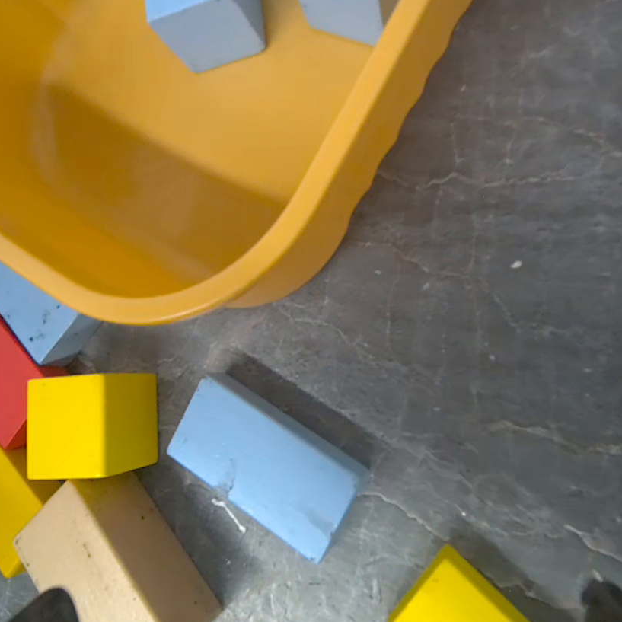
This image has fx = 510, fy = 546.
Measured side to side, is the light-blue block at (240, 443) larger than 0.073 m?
No

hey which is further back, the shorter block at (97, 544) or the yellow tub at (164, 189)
The farther one is the yellow tub.

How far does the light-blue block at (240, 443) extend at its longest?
It measures roughly 6.0 cm.

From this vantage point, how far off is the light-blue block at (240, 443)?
Maybe 16.2 cm.

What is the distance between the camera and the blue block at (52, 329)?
Close to 18.4 cm.

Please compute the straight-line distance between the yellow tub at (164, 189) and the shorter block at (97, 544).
Close to 11.5 cm.

